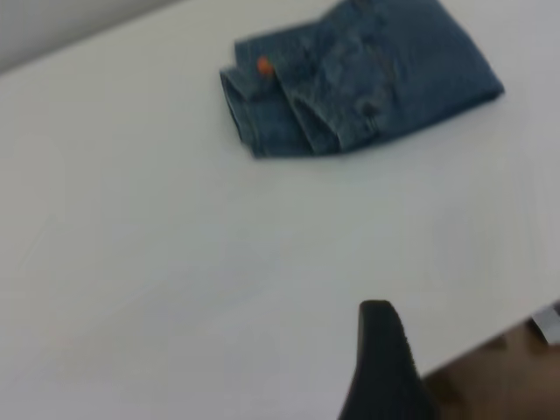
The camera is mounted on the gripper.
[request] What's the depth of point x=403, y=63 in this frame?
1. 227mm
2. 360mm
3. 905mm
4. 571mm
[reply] 4
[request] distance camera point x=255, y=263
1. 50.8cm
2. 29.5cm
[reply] 1
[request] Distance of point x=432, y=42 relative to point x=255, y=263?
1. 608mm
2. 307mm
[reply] 2
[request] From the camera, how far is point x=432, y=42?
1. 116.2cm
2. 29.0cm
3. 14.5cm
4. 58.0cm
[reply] 4
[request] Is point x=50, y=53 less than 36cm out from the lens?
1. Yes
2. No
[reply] 2
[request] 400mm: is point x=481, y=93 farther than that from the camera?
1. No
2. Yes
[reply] 2
